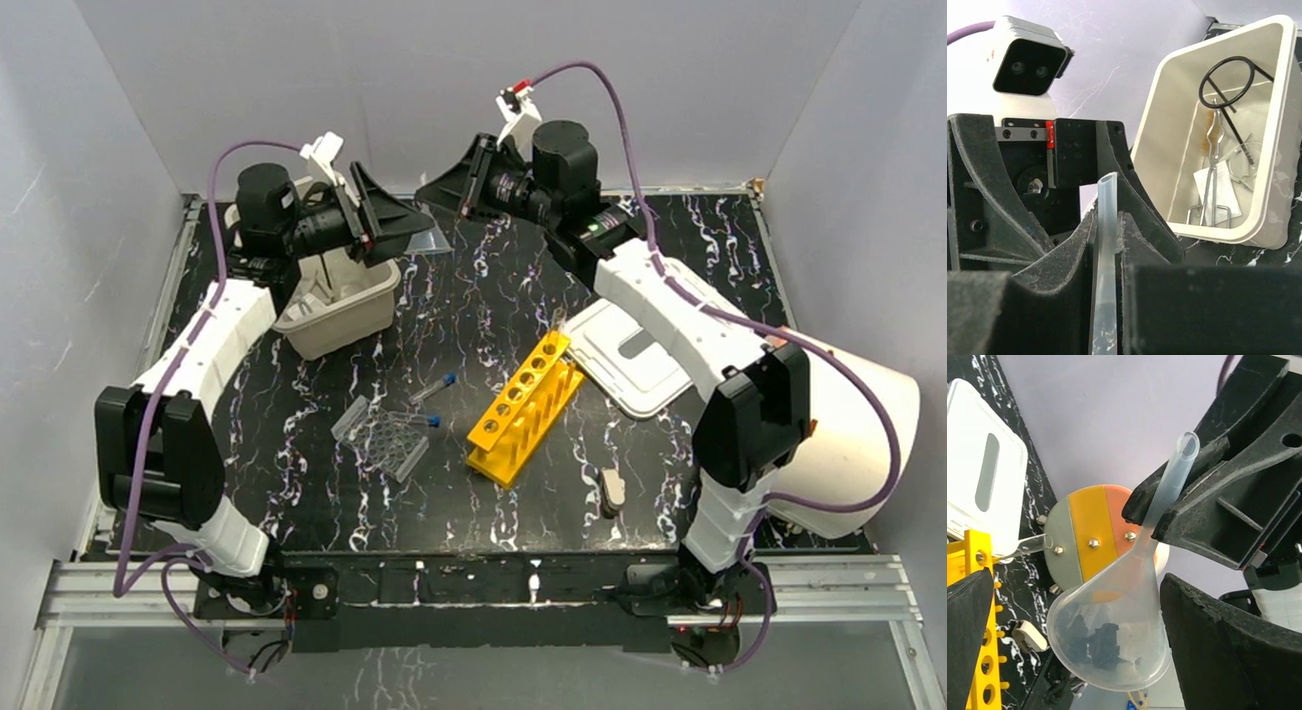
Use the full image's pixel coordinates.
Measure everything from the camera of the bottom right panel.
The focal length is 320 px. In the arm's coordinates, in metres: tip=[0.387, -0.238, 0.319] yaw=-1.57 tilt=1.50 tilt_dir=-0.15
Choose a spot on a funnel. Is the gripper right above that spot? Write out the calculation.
Funnel: pixel (1116, 615)
Going straight down, the gripper lands at: (1073, 573)
Gap right in the picture ≈ 0.013 m
Gap up in the picture ≈ -0.019 m
Picture right, in the arm's axes = (cos(yaw), sin(yaw)) = (cos(-1.57), sin(-1.57)) = (0.001, -1.000)
Picture up, in the arm's axes = (-sin(yaw), cos(yaw)) = (1.000, 0.001)
Move = gap right * picture right + gap up * picture up = 0.013 * (0.001, -1.000) + (-0.019) * (1.000, 0.001) = (-0.019, -0.013) m
New position = tip + move = (0.387, -0.238) + (-0.019, -0.013) = (0.368, -0.251) m
Length of the move = sqrt((-0.019)^2 + (-0.013)^2) = 0.023 m
Lined up (within 0.02 m)? 0.023 >= 0.02, so no
